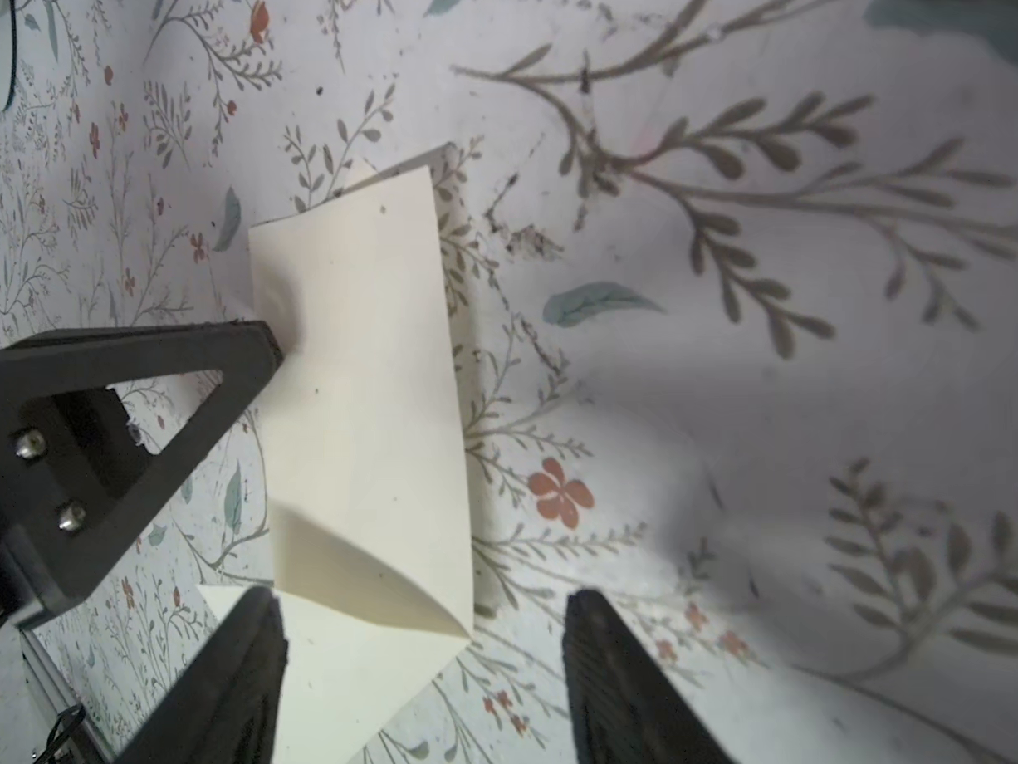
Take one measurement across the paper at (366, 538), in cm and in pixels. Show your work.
True size ≈ 15.3 cm
Opposite edges: (350, 193), (376, 732)
Apparent size = sqrt((376 - 350)^2 + (732 - 193)^2) = 540 px
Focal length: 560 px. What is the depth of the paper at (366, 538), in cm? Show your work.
Depth = focal length * true size / apparent size = 560 * 15.3 / 540 = 15.9 cm
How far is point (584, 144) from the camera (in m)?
0.107
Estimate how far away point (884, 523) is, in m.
0.081
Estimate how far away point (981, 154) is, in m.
0.071
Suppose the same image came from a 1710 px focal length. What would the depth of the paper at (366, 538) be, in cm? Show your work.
Depth = focal length * true size / apparent size = 1710 * 15.3 / 540 = 48.5 cm
